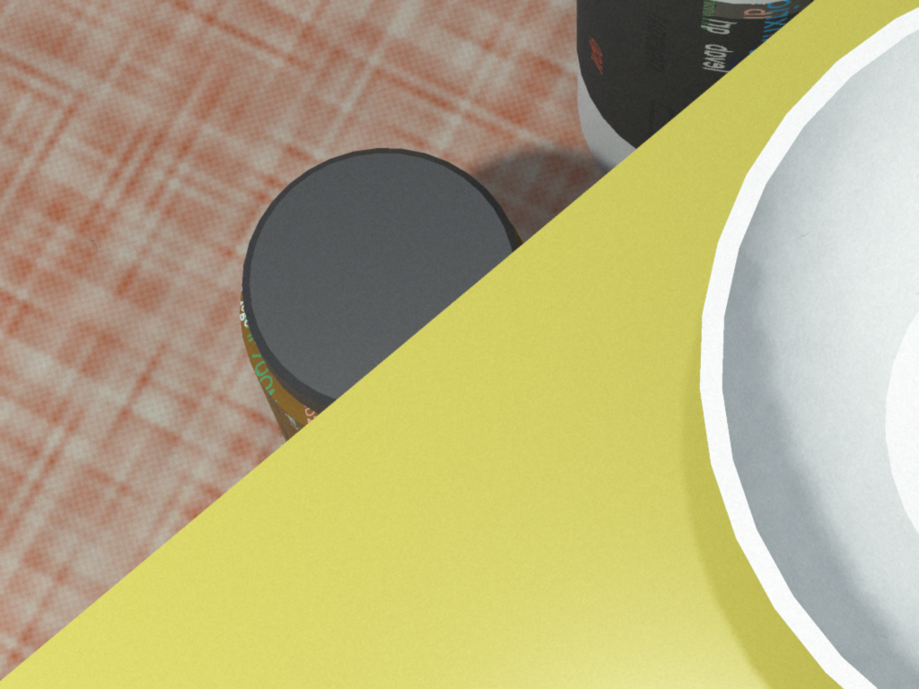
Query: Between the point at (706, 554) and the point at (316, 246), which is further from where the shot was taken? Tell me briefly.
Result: The point at (316, 246).
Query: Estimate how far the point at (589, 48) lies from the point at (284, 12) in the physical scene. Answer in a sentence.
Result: I'd say 11.9 cm.
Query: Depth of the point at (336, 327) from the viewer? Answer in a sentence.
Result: I'd estimate 58.1 cm.
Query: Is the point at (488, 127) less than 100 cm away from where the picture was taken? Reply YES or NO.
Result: YES
